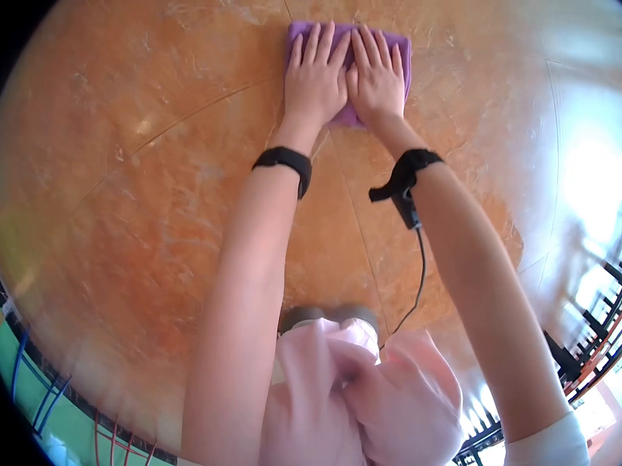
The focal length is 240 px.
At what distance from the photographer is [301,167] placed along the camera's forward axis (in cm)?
21.7

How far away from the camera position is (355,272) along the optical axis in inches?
16.76

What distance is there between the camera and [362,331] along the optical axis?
0.410m

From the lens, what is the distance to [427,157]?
21.0 cm

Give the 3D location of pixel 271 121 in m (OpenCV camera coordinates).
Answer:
(-0.059, -0.157, 0.312)

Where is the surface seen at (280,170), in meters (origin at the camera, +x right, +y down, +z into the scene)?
(-0.027, -0.054, 0.203)

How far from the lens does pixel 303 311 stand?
456 millimetres

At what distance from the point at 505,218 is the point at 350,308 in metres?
0.416

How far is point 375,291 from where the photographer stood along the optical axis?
1.501 feet

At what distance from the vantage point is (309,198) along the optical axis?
1.186ft

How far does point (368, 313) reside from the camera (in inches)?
18.38

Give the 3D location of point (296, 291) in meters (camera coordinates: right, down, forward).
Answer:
(-0.028, 0.109, 0.435)

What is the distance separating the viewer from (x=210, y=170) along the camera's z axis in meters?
0.334

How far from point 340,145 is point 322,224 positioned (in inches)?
4.96
